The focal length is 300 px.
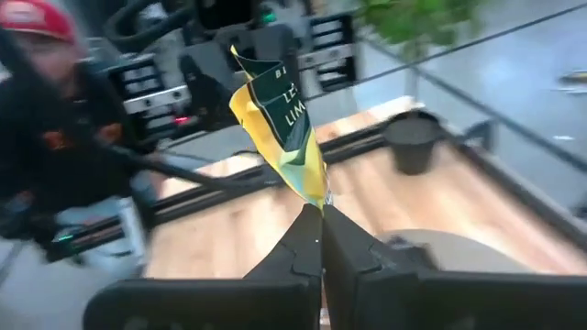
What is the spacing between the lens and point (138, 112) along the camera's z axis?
211 mm

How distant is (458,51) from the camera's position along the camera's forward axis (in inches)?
112.30

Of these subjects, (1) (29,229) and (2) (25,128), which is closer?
(2) (25,128)

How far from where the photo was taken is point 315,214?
0.311 feet

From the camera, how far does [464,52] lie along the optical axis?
281.8 centimetres

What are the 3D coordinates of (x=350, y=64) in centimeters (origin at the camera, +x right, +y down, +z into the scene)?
(4.8, -8.2, 23.8)

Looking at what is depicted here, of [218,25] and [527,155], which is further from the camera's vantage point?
[527,155]

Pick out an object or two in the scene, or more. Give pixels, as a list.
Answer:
- yellow-green tea sachet (279, 128)

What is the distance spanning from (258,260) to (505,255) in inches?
16.28

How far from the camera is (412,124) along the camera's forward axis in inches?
24.30

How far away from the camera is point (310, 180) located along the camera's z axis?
107 mm

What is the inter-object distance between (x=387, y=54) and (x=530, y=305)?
3565mm

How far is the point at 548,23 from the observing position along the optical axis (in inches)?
109.63

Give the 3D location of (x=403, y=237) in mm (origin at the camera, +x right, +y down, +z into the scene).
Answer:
(184, 116, 486)

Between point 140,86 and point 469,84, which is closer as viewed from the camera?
point 140,86

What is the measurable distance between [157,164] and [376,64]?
9.620 feet

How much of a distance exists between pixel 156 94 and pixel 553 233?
58.3 centimetres

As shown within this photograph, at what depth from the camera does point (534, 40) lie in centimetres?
262.0
